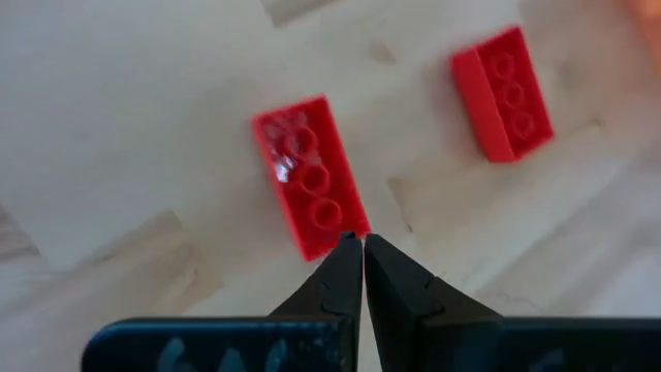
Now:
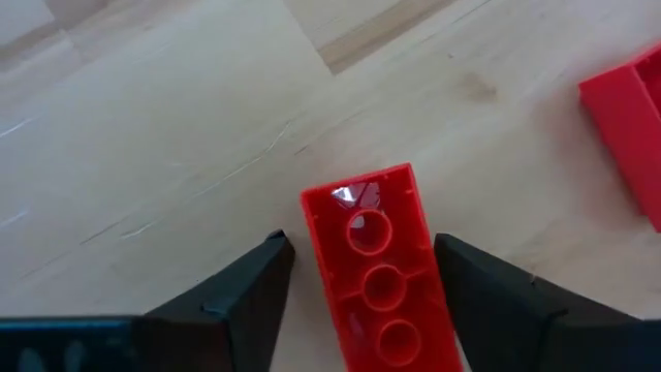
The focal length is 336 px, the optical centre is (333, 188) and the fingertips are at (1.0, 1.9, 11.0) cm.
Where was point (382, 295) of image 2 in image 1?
[314, 185]
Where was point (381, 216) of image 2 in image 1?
[309, 131]
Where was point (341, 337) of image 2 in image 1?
[288, 212]
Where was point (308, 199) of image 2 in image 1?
[258, 121]
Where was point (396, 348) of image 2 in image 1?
[325, 218]
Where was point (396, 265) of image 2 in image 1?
[322, 164]
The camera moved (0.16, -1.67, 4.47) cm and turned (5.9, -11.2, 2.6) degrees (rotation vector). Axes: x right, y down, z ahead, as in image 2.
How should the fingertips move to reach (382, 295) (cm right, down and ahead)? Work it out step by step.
In image 1: (314, 185)
Lens distortion: small
Corrected for the turn = (314, 185) rotated by (-5.9, 11.2, -2.6) degrees = (381, 219)
Shift in y = 219 − 295 = -76 px
Pixels from centre = 219 − 188 = 31 px
Depth = (focal length × move down − pixels from centre × move ahead) / shift = (336 × (-1.67) − 31 × 4.47) / (-76) = (-561.12 − 138.57) / (-76) = -699.69 / (-76) = 9.2 cm
Right of the camera = (x − centre x) × depth / focal length = (382 − 333) × 9.2 / 336 = 1.3 cm
Down from the camera = (y − centre y) × depth / focal length = (295 − 188) × 9.2 / 336 = 2.9 cm
From the fingertips = (right, down, depth) − fingertips = (1.3, 2.9, 9.2) − (1.0, 1.9, 11.0) = (0.3, 1.0, -1.8) cm
Would the fingertips close on that exact spot? yes
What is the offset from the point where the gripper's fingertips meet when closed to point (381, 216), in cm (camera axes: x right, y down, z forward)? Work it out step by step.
In image 1: (309, 131)
Lens distortion: small
Corrected for the turn = (309, 131) rotated by (-5.9, 11.2, -2.6) degrees = (373, 166)
Shift in y = 166 − 216 = -50 px
Pixels from centre = 166 − 188 = -22 px
Depth = (focal length × move down − pixels from centre × move ahead) / shift = (336 × (-1.67) − (-22) × 4.47) / (-50) = (-561.12 − (-98.34)) / (-50) = -462.78 / (-50) = 9.3 cm
Right of the camera = (x − centre x) × depth / focal length = (381 − 333) × 9.3 / 336 = 1.3 cm
Down from the camera = (y − centre y) × depth / focal length = (216 − 188) × 9.3 / 336 = 0.8 cm
From the fingertips = (right, down, depth) − fingertips = (1.3, 0.8, 9.3) − (1.0, 1.9, 11.0) = (0.3, -1.1, -1.7) cm
Would the fingertips close on that exact spot? maybe
